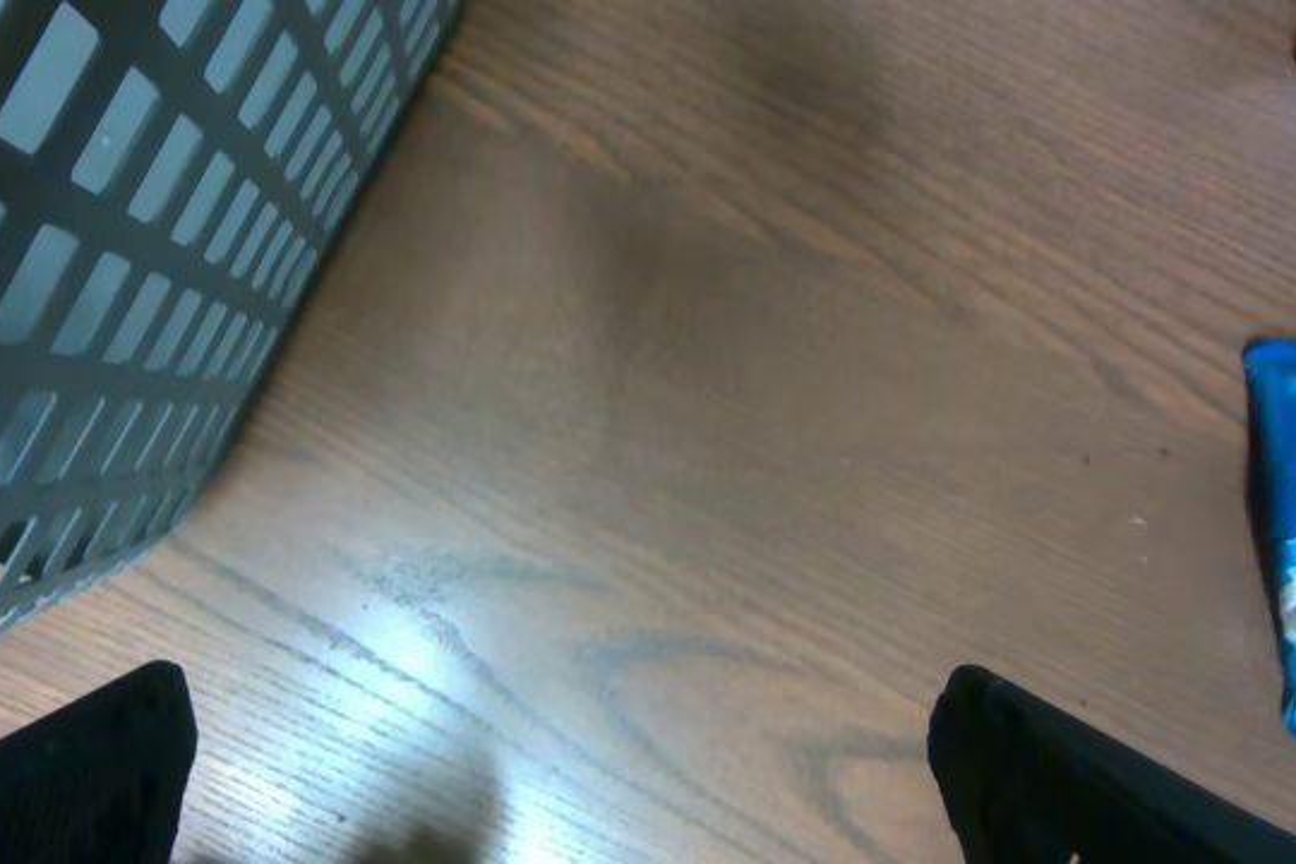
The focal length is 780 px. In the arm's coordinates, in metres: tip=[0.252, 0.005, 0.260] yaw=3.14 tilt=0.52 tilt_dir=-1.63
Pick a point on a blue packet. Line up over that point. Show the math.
Blue packet: pixel (1280, 361)
Going straight down, the gripper lands at: (536, 540)
Error right in the image ≈ 0.357 m
Error up in the image ≈ 0.088 m
Image right, in the arm's axes = (cos(yaw), sin(yaw)) = (cos(3.14), sin(3.14)) = (-1.000, 0.002)
Image up, in the arm's axes = (-sin(yaw), cos(yaw)) = (-0.002, -1.000)
Move = error right * image right + error up * image up = 0.357 * (-1.000, 0.002) + 0.088 * (-0.002, -1.000) = (-0.357, -0.087) m
Goal = tip + move = (0.252, 0.005) + (-0.357, -0.087) = (-0.105, -0.082) m
Length of the move = sqrt((-0.357)^2 + (-0.087)^2) = 0.367 m
Lined up to begin with (within 0.02 m)? 0.367 >= 0.02, so no
